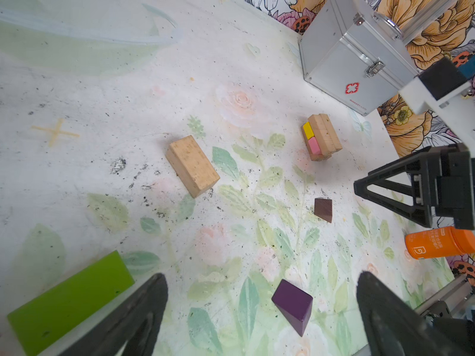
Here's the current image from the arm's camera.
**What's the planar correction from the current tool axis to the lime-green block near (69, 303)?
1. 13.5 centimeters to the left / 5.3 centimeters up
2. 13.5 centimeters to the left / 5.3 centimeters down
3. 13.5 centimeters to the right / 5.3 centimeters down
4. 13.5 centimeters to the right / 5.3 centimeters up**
2

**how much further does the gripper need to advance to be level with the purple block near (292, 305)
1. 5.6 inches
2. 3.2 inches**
2

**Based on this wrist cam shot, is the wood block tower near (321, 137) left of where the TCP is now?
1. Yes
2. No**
2

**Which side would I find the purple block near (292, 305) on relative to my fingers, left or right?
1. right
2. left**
1

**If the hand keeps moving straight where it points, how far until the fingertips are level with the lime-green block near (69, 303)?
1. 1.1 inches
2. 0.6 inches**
1

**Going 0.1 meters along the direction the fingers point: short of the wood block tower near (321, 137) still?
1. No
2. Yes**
2

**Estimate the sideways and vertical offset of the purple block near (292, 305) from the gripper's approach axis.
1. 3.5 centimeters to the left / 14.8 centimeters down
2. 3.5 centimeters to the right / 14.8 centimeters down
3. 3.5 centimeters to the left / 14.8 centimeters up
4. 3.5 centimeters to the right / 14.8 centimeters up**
2

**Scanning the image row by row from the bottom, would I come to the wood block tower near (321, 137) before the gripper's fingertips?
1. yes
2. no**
2

